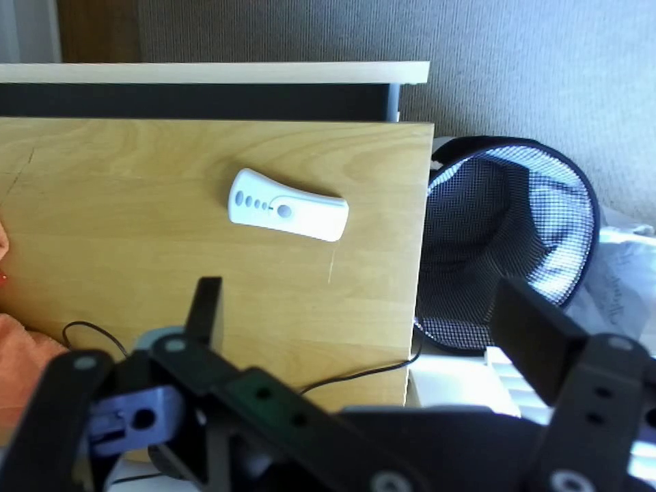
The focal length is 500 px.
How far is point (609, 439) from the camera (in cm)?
8.0
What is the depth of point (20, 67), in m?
0.622
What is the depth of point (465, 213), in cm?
106.7
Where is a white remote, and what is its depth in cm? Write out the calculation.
Location: (292, 208)
Edges: (229, 193), (347, 216)
Span in pixels = √((347 - 229)² + (216 - 193)²) = 120 px
Physical span ≈ 13.2 cm
Depth = focal length · physical span / span in pixels = 500 · 13.2 / 120 = 55.0 cm
